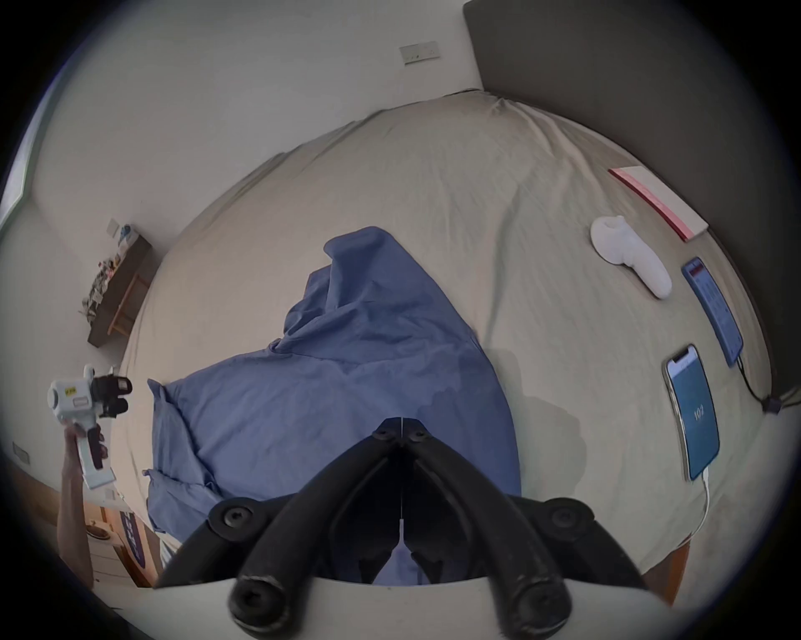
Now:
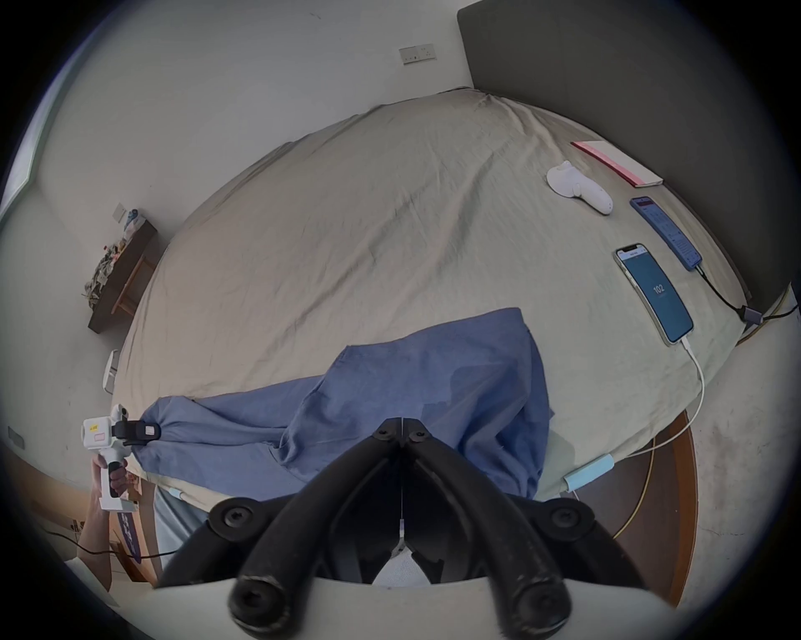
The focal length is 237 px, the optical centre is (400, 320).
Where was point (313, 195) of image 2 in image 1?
[294, 237]
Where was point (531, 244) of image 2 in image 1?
[569, 359]
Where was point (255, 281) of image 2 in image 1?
[230, 359]
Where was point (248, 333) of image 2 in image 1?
[226, 429]
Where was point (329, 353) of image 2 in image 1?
hidden
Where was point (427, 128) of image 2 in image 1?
[433, 142]
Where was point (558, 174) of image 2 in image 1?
[606, 232]
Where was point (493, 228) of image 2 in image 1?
[521, 327]
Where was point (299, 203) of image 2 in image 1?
[279, 247]
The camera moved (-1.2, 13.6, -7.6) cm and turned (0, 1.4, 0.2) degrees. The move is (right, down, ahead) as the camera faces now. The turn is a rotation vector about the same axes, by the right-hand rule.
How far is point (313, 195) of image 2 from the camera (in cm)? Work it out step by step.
In image 1: (294, 237)
Lens distortion: too large to triangulate
Depth by eye ≈ 49.3 cm
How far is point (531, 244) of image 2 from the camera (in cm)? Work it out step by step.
In image 1: (569, 359)
Lens distortion: too large to triangulate
Depth by eye ≈ 27.0 cm
